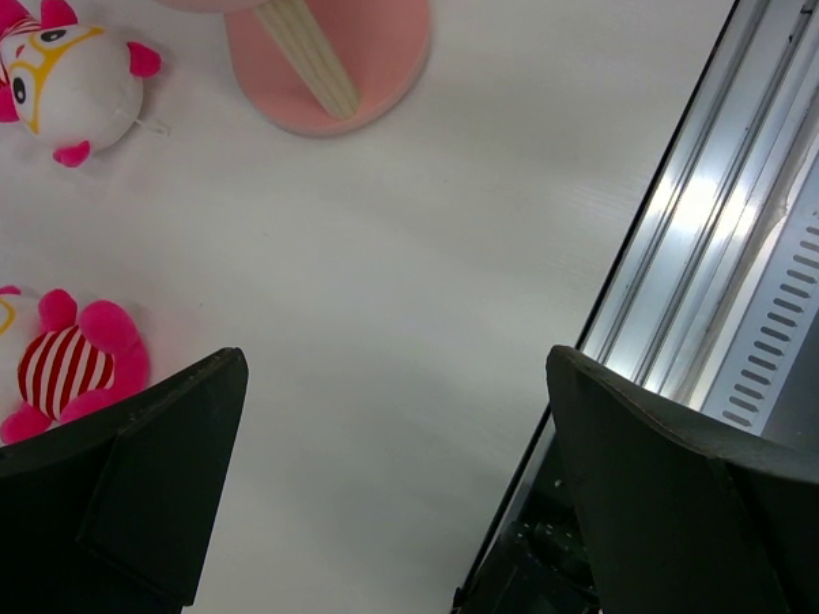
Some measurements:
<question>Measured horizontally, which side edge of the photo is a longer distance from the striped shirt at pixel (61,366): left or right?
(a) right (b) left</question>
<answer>a</answer>
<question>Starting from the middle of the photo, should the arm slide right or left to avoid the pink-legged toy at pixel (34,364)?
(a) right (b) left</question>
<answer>a</answer>
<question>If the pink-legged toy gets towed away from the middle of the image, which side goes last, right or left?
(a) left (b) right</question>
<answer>b</answer>
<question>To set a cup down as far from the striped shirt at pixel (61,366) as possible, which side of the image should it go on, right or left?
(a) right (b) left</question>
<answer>a</answer>
